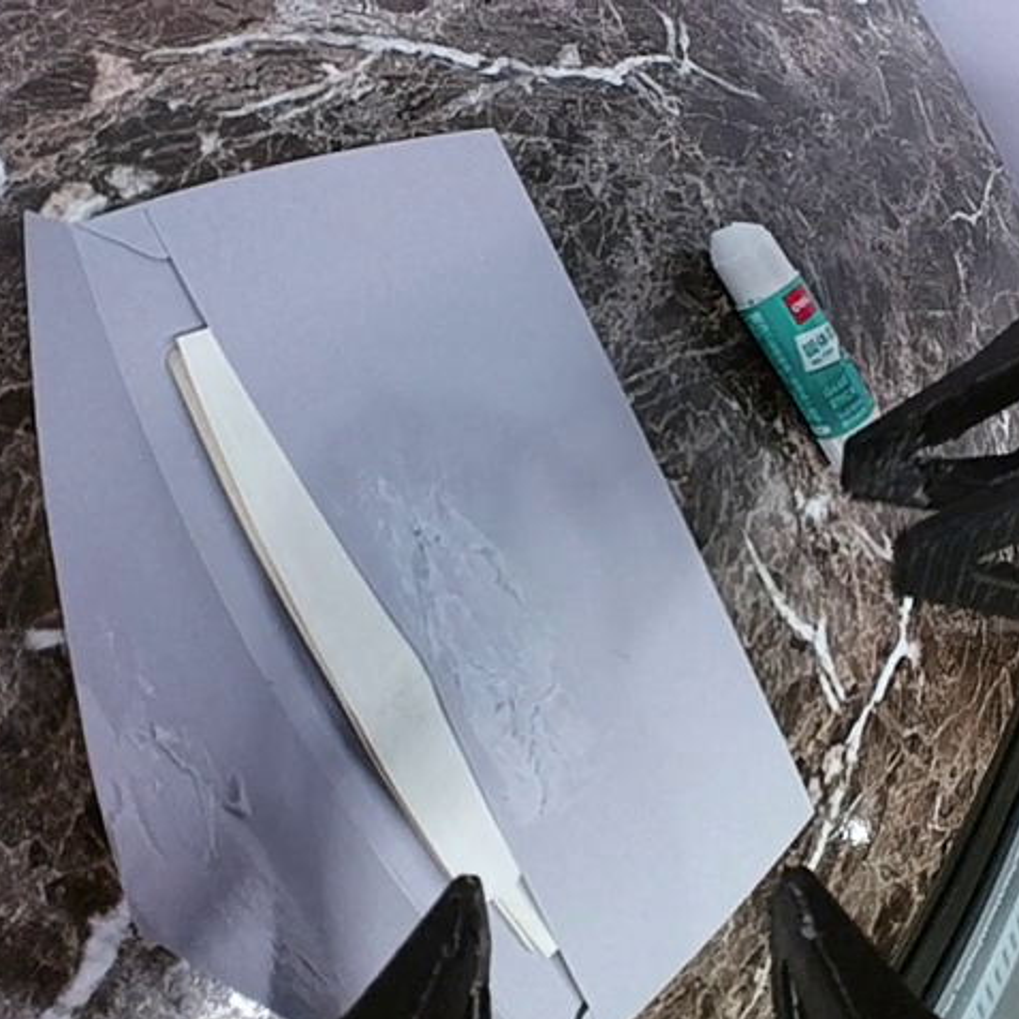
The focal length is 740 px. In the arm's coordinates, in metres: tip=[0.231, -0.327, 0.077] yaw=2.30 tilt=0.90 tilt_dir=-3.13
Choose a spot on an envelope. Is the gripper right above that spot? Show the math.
Envelope: pixel (385, 293)
Spot straight below the gripper: (440, 830)
Gap right in the picture ≈ -0.018 m
Gap up in the picture ≈ 0.114 m
Picture right, in the arm's axes = (cos(yaw), sin(yaw)) = (cos(2.30), sin(2.30)) = (-0.666, 0.746)
Picture up, in the arm's axes = (-sin(yaw), cos(yaw)) = (-0.746, -0.666)
Move = gap right × picture right + gap up × picture up = -0.018 × (-0.666, 0.746) + 0.114 × (-0.746, -0.666) = (-0.073, -0.089) m
Target = tip + move = (0.231, -0.327) + (-0.073, -0.089) = (0.158, -0.416) m
Length of the move = √((-0.073)² + (-0.089)²) = 0.115 m
Lined up (within 0.02 m)? 0.115 ≥ 0.02, so no
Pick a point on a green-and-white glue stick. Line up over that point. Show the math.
Green-and-white glue stick: pixel (778, 308)
Spot straight below the gripper: (440, 830)
Gap right in the picture ≈ 0.095 m
Gap up in the picture ≈ 0.138 m
Picture right, in the arm's axes = (cos(yaw), sin(yaw)) = (cos(2.30), sin(2.30)) = (-0.666, 0.746)
Picture up, in the arm's axes = (-sin(yaw), cos(yaw)) = (-0.746, -0.666)
Move = gap right × picture right + gap up × picture up = 0.095 × (-0.666, 0.746) + 0.138 × (-0.746, -0.666) = (-0.166, -0.021) m
Target = tip + move = (0.231, -0.327) + (-0.166, -0.021) = (0.065, -0.348) m
Length of the move = √((-0.166)² + (-0.021)²) = 0.167 m
Lined up already (within 0.02 m)? 0.167 ≥ 0.02, so no
